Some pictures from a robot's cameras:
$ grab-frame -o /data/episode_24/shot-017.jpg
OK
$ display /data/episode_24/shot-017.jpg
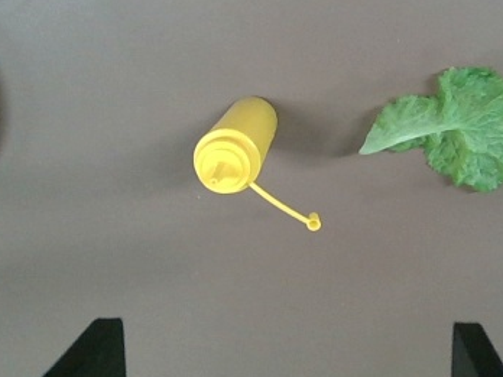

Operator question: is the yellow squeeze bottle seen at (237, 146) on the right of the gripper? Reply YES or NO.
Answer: NO.
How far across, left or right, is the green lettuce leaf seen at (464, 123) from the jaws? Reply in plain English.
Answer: The side offset from the fingertips to the green lettuce leaf seen at (464, 123) works out to 0.137 m right.
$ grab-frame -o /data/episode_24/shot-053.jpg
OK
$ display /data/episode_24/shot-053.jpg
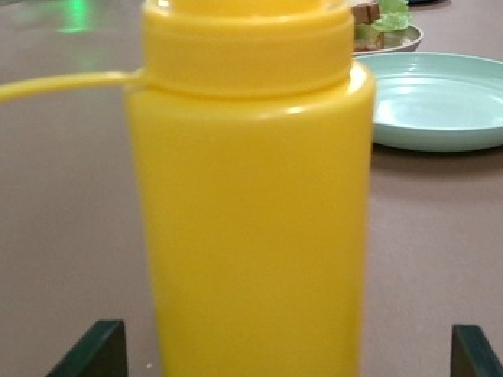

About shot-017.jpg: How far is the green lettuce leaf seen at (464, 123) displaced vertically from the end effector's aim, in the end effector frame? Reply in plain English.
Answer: On the wrist cam picture, the green lettuce leaf seen at (464, 123) is away from where the fingers aim, vertically, by 0.027 m up.
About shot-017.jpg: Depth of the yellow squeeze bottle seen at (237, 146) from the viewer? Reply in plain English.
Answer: Measured from the camera, the yellow squeeze bottle seen at (237, 146) is 0.384 m away.
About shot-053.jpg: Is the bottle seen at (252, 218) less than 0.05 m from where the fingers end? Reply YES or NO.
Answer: NO.
